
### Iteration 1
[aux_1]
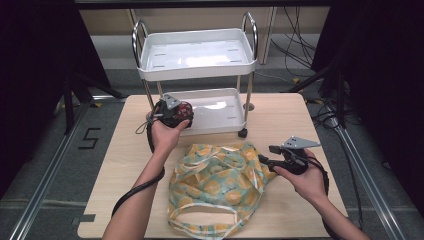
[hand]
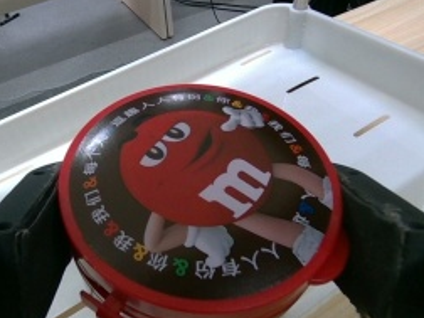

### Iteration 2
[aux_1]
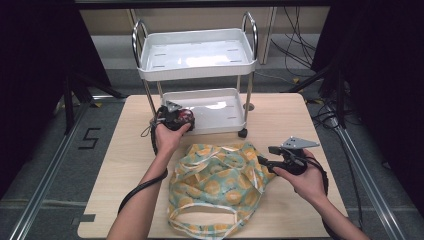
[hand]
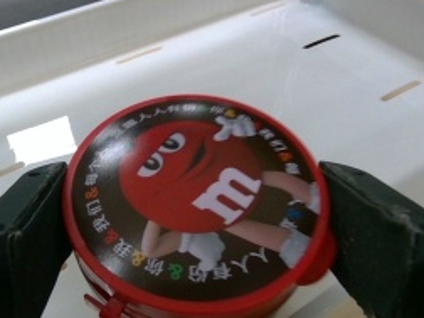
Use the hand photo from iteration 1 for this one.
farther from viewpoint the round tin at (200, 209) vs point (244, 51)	point (244, 51)
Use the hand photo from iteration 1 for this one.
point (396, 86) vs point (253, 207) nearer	point (253, 207)
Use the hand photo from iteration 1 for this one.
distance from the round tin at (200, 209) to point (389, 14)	50.1 cm
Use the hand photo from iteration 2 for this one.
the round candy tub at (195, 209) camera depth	8.2 cm
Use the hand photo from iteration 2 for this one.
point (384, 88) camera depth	25.1 cm
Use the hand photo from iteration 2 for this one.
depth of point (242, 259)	7.6 cm
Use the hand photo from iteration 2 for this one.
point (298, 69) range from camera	26.1 cm
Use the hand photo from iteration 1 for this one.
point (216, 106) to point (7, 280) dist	6.4 cm
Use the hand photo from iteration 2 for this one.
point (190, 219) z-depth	8.0 cm
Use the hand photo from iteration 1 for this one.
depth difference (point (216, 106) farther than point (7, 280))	3.6 cm
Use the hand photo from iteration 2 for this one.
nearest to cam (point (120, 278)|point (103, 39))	point (120, 278)
